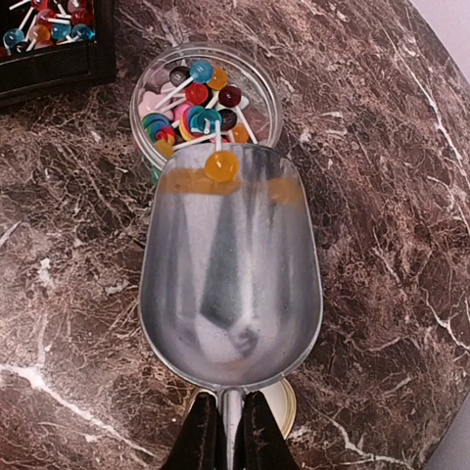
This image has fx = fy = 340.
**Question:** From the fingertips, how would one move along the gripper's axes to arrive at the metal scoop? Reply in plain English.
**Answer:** It needs 0.001 m right, 0.022 m up and 0.026 m forward.

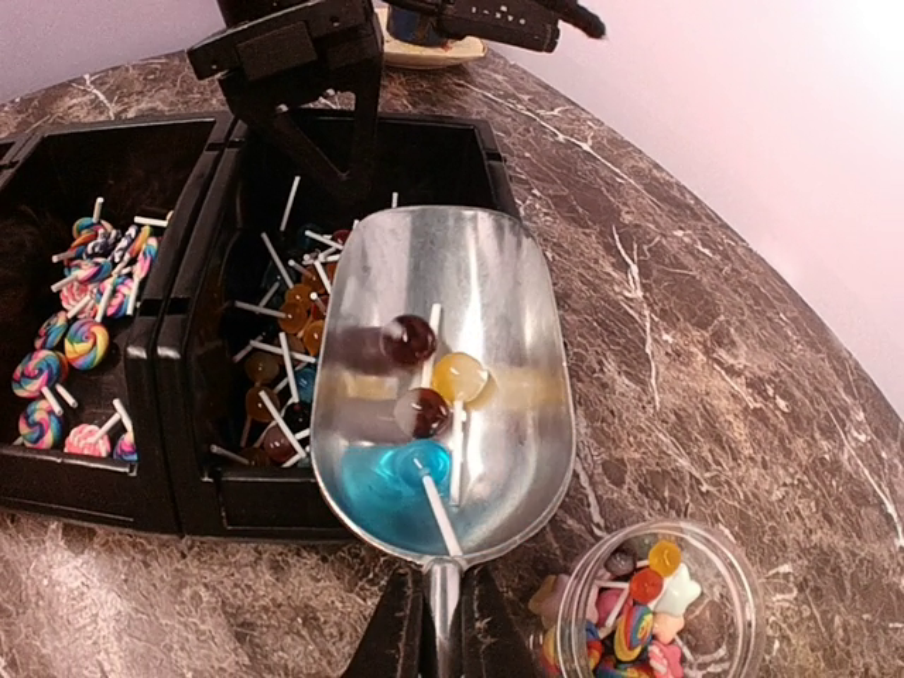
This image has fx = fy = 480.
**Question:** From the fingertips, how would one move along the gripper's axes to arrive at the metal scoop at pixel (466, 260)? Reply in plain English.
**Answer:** It needs 0.007 m right, 0.049 m up and 0.071 m forward.

